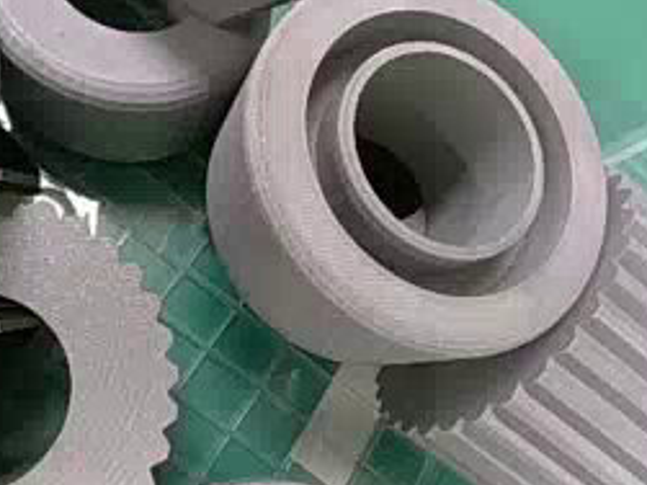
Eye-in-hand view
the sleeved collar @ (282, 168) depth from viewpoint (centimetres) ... 12.1
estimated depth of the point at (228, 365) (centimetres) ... 20.5
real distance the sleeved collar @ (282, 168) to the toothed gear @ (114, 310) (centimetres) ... 6.4
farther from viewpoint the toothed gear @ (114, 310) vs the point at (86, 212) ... point at (86, 212)
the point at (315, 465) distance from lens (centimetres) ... 20.8
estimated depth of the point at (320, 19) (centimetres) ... 13.4
